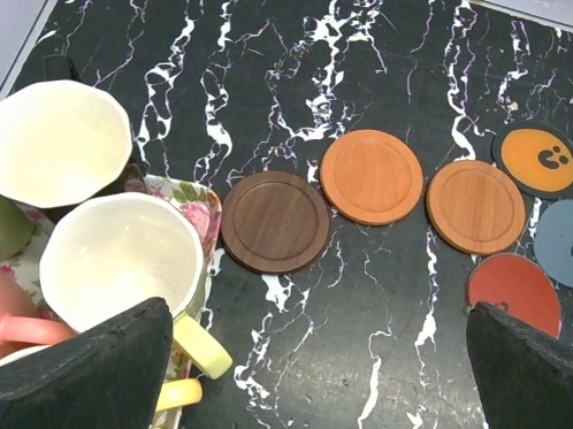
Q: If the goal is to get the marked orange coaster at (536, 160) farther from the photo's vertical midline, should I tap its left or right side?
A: Left
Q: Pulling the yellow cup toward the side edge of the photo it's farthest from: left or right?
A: Right
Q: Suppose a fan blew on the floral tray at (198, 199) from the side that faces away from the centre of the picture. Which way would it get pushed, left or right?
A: Right
